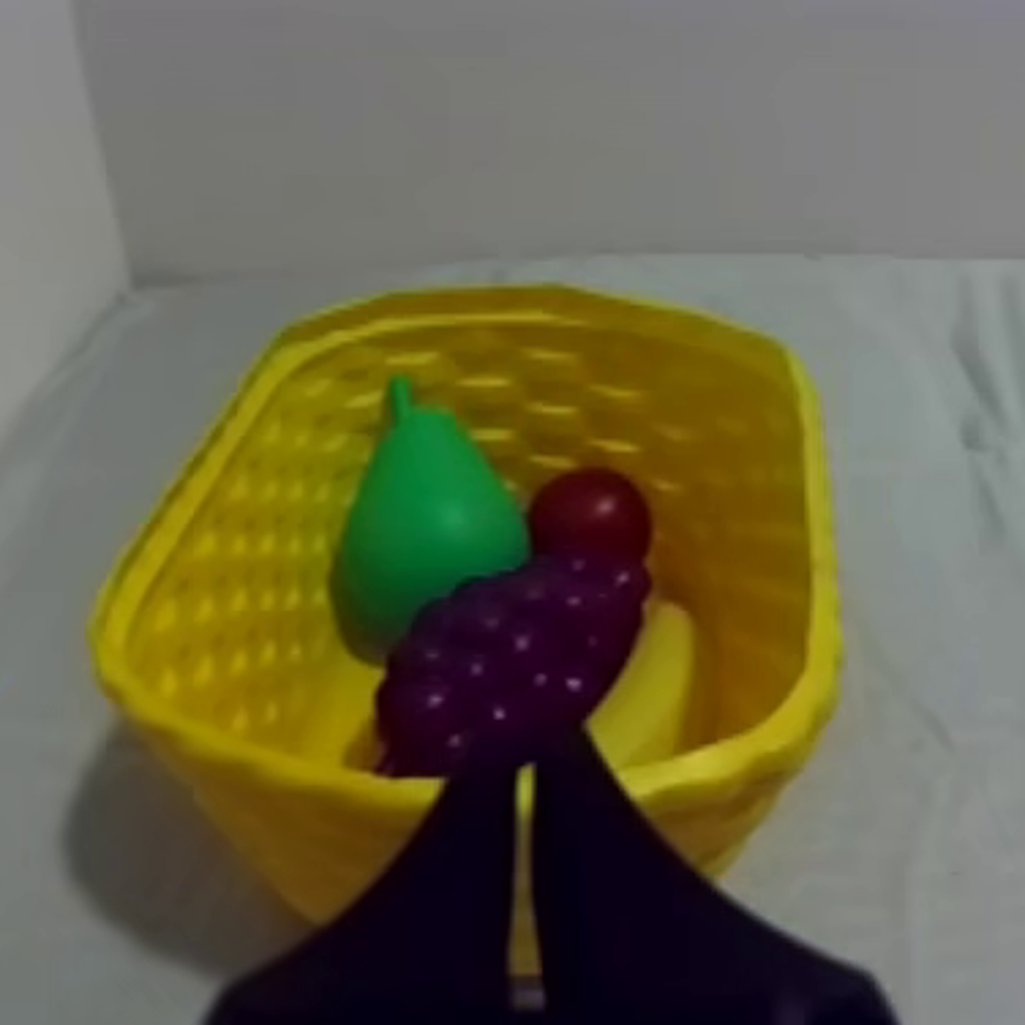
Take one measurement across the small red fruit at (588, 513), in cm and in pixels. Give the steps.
Actual size ≈ 4.5 cm
Endpoints: (529, 504), (650, 523)
Apparent size = √((650 - 529)² + (523 - 504)²) = 122 px
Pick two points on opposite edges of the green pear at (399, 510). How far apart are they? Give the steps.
Actual size ≈ 6.5 cm
Endpoints: (332, 558), (482, 453)
Apparent size = √((482 - 332)² + (558 - 453)²) = 183 px
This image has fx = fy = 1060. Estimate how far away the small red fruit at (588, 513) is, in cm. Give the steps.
Depth = focal length × actual size / apparent size = 1060 × 4.5 / 122 = 39.1 cm
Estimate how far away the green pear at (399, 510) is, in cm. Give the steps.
Depth = focal length × actual size / apparent size = 1060 × 6.5 / 183 = 37.7 cm
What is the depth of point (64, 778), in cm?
34.8
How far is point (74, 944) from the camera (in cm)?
29.3
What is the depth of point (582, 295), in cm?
36.9
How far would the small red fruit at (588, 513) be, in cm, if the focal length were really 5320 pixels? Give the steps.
Depth = focal length × actual size / apparent size = 5320 × 4.5 / 122 = 196.2 cm
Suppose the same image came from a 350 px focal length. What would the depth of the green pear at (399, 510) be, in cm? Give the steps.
Depth = focal length × actual size / apparent size = 350 × 6.5 / 183 = 12.4 cm
